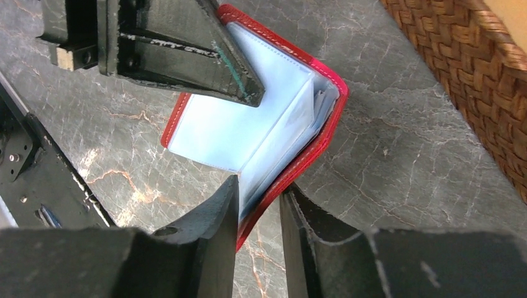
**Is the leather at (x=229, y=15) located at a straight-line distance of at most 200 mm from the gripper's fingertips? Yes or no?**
Yes

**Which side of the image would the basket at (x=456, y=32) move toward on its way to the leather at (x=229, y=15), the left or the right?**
Left

